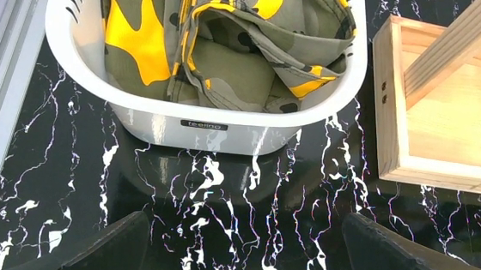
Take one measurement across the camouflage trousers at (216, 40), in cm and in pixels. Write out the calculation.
True span ≈ 25.1 cm
Edges: (106, 40), (351, 40)
Apparent span = 351 − 106 = 245 px
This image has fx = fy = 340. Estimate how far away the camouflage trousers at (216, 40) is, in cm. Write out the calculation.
Distance from the camera = focal length × true span / apparent span = 340 × 25.1 / 245 = 34.8 cm
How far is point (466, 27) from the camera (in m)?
0.34
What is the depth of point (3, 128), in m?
0.39
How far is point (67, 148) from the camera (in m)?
0.40
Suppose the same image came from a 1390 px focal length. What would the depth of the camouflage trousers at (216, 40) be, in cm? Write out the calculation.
Distance from the camera = focal length × true span / apparent span = 1390 × 25.1 / 245 = 142.4 cm
